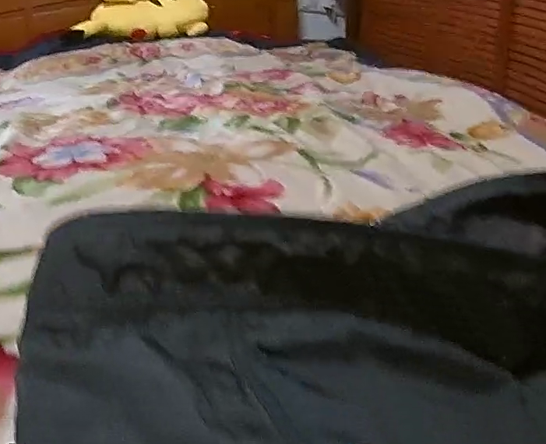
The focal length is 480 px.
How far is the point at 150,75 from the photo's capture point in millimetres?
1089

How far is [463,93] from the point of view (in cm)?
88.8

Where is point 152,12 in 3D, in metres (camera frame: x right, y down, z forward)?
(-0.349, -0.689, 1.418)

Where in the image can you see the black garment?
(356, 431)

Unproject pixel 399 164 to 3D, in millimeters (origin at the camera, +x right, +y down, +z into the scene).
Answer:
(158, -75, 588)

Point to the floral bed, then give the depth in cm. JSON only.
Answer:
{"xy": [121, 173], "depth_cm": 50.2}

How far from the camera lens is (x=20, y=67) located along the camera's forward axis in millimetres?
1200

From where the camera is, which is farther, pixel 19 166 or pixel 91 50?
pixel 91 50

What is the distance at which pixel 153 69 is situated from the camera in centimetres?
115.8

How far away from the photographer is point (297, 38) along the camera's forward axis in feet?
5.904

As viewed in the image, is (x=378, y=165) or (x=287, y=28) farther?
(x=287, y=28)

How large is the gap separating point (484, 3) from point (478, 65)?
6.83 inches

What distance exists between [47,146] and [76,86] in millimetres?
479

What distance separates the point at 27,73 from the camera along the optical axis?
3.784 feet

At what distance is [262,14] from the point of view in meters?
1.734

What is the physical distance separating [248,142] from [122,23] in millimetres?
1006

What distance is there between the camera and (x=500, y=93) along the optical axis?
43.59 inches

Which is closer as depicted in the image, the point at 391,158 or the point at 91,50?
the point at 391,158

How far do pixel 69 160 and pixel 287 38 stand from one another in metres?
1.417
